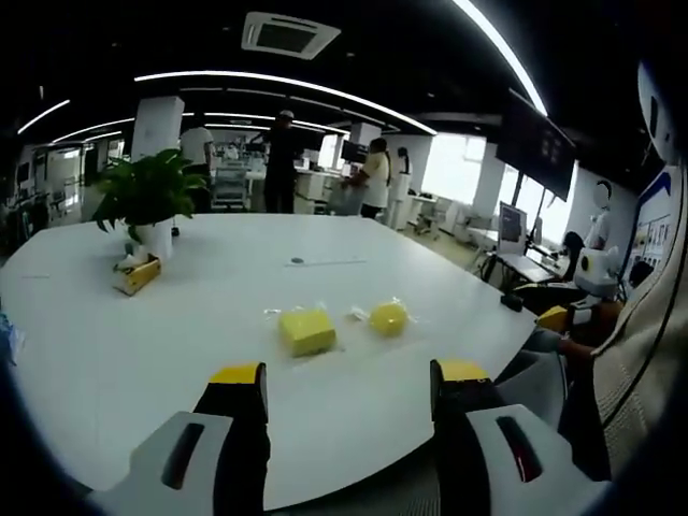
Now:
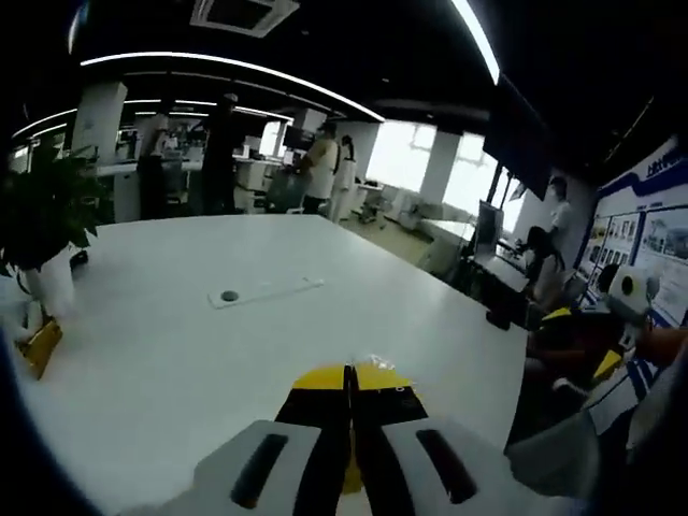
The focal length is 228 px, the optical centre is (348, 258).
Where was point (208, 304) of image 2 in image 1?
[279, 264]
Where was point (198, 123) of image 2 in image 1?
[256, 135]
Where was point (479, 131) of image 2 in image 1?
hidden
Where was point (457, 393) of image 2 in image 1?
[455, 338]
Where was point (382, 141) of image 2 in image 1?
[435, 154]
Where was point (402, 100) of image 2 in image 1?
[450, 113]
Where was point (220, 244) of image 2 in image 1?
[289, 232]
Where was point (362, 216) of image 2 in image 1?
[417, 227]
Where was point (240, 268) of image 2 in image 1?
[304, 247]
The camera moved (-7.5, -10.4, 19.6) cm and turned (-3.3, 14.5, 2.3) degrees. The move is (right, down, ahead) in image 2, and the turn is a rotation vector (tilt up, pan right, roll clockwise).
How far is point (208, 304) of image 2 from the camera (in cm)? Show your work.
Match in image 1: (279, 264)
Lens distortion: too large to triangulate
Depth by eye ≈ 40.3 cm
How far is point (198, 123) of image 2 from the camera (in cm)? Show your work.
Match in image 1: (256, 135)
Lens distortion: too large to triangulate
Depth by eye ≈ 402.8 cm
